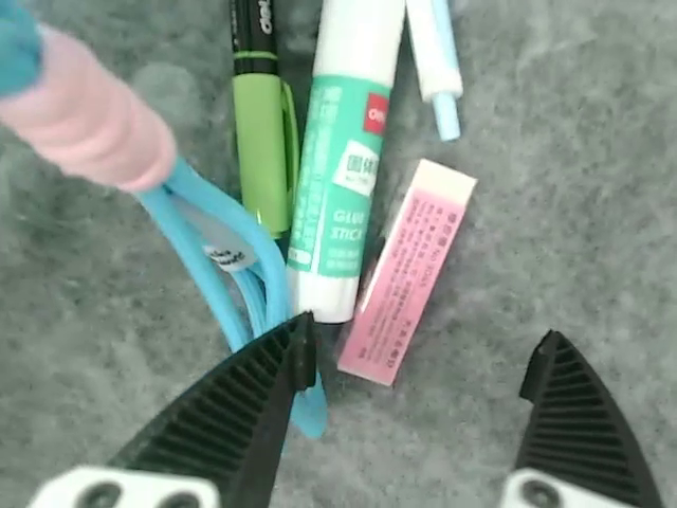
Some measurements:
Estimate depth: the glue stick. Give it in inches. Just the number. Write "none" for anything that's not in the picture.
Answer:
4.8
